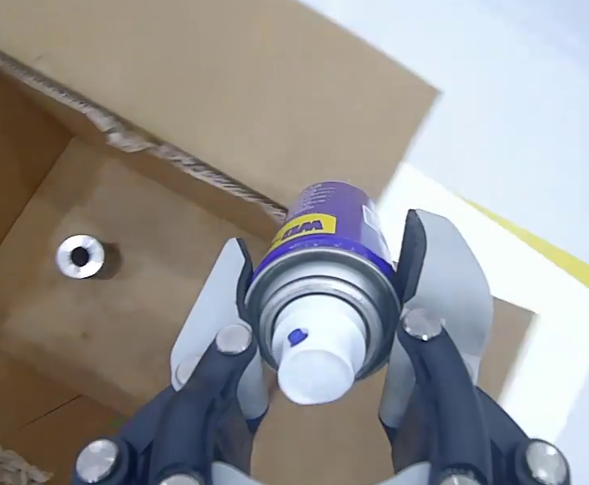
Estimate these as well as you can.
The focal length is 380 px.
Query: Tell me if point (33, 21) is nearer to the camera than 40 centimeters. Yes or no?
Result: yes
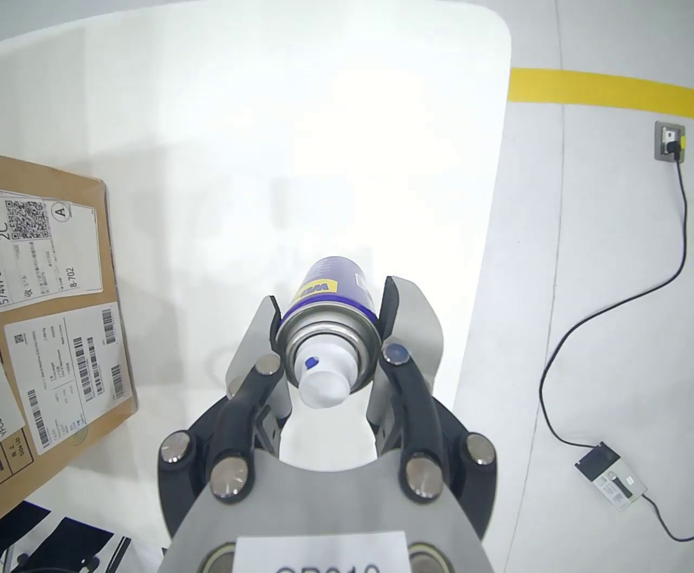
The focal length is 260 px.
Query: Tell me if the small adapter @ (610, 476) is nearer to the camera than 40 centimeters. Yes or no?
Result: no
